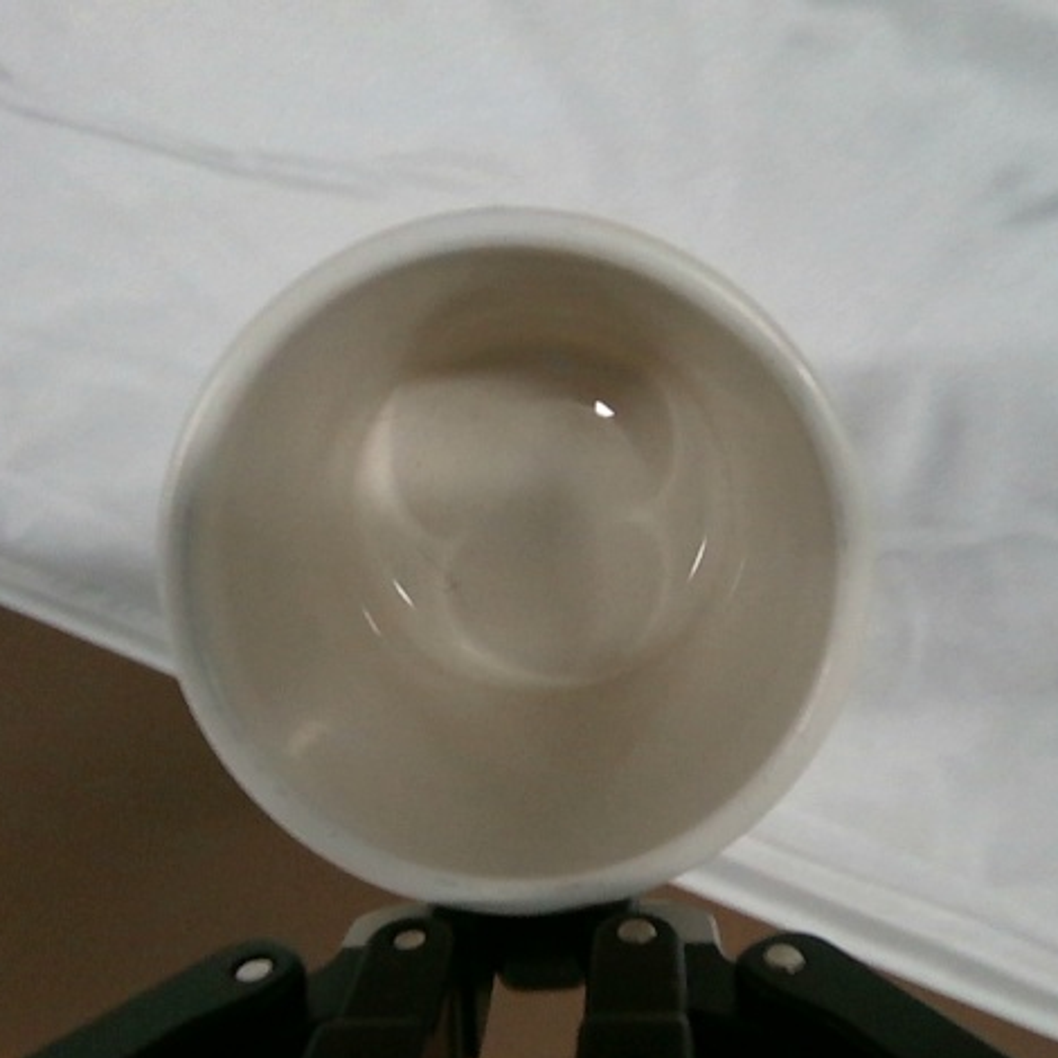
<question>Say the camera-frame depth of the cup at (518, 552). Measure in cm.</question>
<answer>19.1 centimeters.</answer>
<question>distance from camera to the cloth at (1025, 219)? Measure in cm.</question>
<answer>31.1 centimeters.</answer>
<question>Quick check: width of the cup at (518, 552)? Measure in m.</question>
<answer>0.101 meters.</answer>
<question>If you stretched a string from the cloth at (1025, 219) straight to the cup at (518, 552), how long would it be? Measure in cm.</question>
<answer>23.9 centimeters.</answer>
